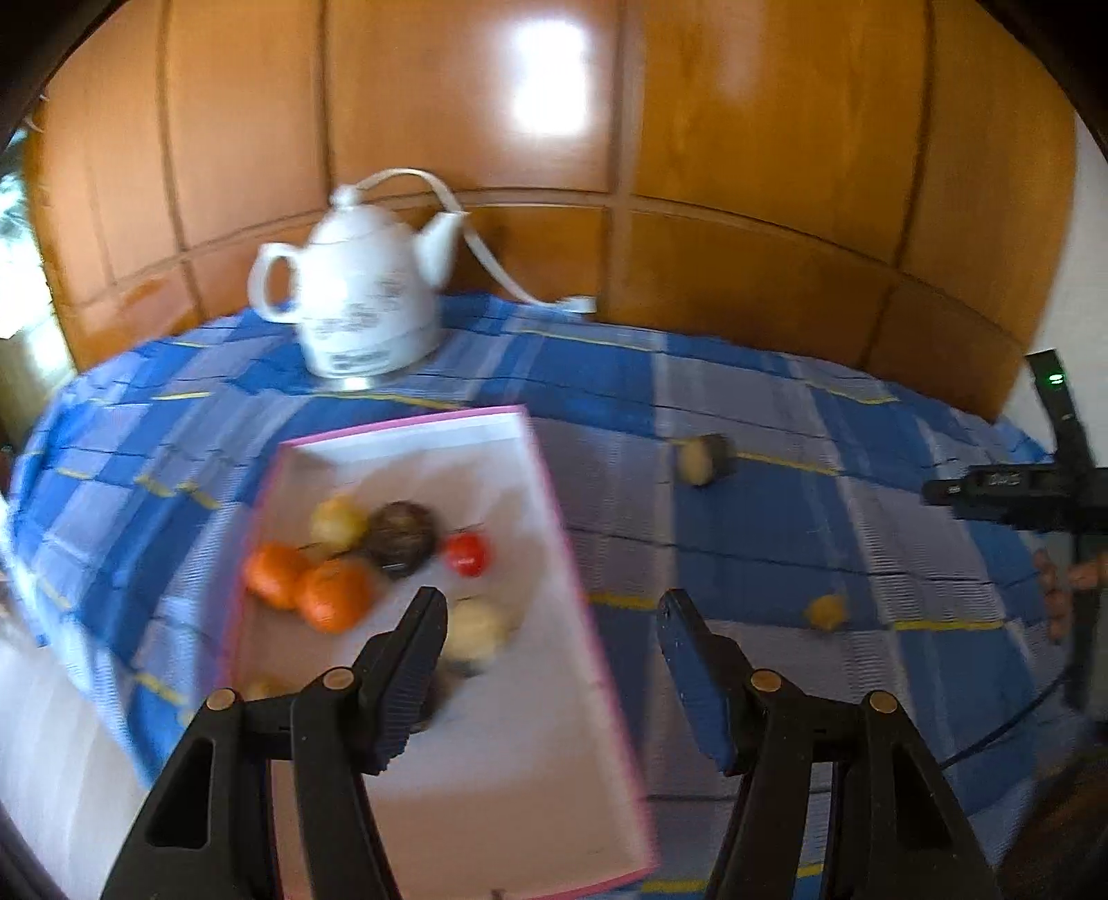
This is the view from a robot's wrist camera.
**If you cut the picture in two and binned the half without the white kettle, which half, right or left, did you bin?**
right

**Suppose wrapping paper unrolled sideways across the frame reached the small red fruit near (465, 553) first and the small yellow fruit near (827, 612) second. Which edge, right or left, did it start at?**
left

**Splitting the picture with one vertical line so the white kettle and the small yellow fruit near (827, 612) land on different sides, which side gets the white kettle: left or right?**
left

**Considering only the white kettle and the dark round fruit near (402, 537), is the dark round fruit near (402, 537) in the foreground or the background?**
the foreground

